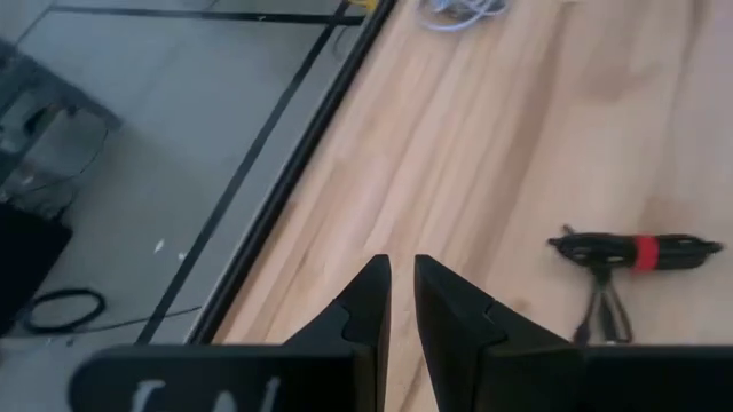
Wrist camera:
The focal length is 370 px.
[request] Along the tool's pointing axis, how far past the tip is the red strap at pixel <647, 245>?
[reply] 179 mm
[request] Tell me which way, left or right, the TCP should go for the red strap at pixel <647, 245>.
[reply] Right
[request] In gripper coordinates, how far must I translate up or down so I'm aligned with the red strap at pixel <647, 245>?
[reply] Down: 76 mm
